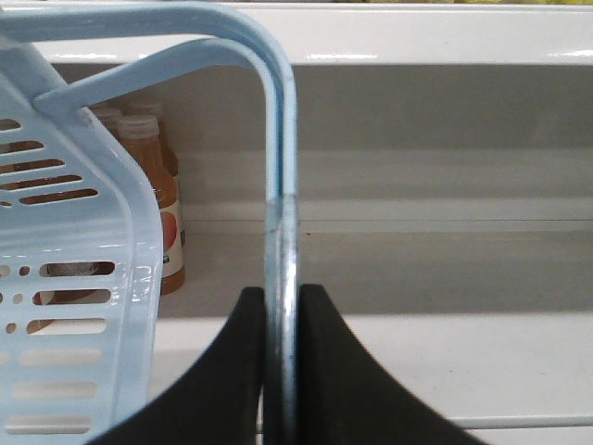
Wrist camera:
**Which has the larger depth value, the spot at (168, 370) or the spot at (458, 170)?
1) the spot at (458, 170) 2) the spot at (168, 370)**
1)

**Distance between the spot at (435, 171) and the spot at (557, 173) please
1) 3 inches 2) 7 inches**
2)

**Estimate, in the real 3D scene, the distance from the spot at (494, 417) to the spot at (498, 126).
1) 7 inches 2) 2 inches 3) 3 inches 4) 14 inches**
4)

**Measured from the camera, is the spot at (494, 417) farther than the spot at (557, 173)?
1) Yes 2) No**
2)

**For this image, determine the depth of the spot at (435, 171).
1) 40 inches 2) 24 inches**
2)

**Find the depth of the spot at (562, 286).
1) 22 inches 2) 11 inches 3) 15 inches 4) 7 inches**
1)

